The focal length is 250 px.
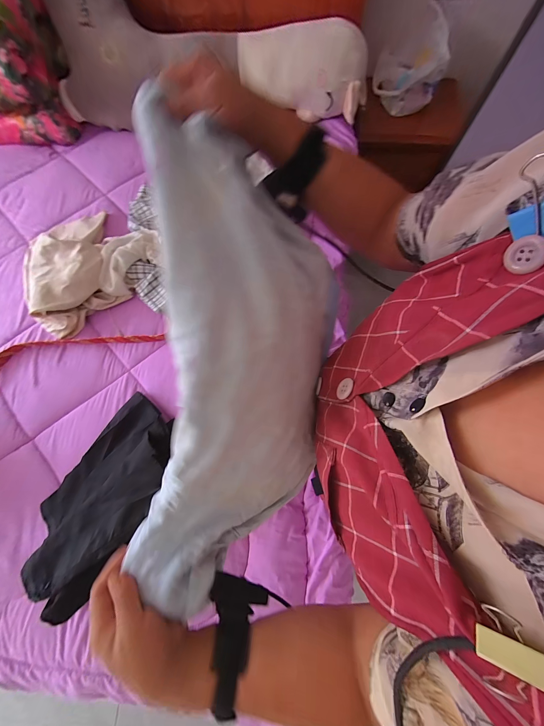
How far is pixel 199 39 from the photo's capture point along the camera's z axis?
35.58 inches

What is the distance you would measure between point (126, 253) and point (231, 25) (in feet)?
3.979

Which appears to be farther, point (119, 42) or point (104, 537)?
point (119, 42)

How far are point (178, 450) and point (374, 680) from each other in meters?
0.250

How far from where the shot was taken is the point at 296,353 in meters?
0.274

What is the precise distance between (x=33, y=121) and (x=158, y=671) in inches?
63.50

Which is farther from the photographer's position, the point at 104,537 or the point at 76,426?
the point at 76,426

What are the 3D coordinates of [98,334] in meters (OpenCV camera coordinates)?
(-0.548, -0.090, 0.801)

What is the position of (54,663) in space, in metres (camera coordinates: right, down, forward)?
(-0.485, 0.670, 0.564)

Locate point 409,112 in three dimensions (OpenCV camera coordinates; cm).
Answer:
(65.2, -118.7, 120.2)

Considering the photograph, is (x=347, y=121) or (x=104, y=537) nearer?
(x=104, y=537)

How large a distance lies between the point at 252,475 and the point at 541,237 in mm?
305

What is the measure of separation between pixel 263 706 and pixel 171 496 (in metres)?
0.204

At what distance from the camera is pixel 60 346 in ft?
2.488

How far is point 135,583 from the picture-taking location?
10.22 inches

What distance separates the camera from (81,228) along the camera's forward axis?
878mm

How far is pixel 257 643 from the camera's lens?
266mm

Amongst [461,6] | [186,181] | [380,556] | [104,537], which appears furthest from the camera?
[461,6]

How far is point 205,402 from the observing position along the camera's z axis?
226mm

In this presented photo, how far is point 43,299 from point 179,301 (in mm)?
783

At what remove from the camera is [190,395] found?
0.730 feet

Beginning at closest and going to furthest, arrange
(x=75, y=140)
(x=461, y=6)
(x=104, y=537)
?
(x=104, y=537) < (x=75, y=140) < (x=461, y=6)

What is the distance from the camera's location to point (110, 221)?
0.914m
